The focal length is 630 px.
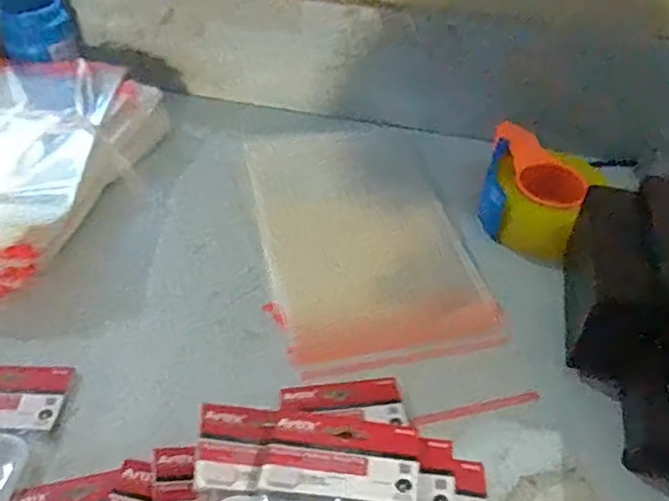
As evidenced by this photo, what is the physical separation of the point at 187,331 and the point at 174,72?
43.7 cm

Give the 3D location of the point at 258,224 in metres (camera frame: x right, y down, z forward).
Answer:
(-0.081, -0.026, 0.686)

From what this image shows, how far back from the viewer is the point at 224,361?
56.3 centimetres

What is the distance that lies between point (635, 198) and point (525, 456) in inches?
10.21

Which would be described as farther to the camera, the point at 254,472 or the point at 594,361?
the point at 594,361

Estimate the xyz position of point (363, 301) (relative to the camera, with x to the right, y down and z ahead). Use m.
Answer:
(0.029, 0.051, 0.612)

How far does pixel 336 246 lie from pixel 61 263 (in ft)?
0.90

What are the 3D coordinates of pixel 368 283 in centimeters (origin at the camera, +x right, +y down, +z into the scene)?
(3.5, 3.4, 63.0)

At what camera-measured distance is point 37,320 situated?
1.900 feet

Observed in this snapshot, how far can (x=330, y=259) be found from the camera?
65.3cm

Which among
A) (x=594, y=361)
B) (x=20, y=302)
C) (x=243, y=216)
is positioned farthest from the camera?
(x=243, y=216)

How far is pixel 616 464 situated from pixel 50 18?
0.82 m

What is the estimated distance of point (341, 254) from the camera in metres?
0.66

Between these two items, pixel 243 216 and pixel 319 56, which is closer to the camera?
pixel 243 216

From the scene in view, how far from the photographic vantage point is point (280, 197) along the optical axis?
2.368ft

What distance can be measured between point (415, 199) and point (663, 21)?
35.3 centimetres

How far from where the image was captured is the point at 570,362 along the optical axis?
1.796ft

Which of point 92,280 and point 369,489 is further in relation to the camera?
point 92,280

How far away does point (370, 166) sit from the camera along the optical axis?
30.98 inches

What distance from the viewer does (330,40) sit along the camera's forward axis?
0.81 meters

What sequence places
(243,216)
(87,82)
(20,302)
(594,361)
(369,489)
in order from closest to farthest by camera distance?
(369,489) → (594,361) → (20,302) → (243,216) → (87,82)

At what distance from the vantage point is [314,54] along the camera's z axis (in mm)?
824

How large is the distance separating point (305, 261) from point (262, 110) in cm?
32.7
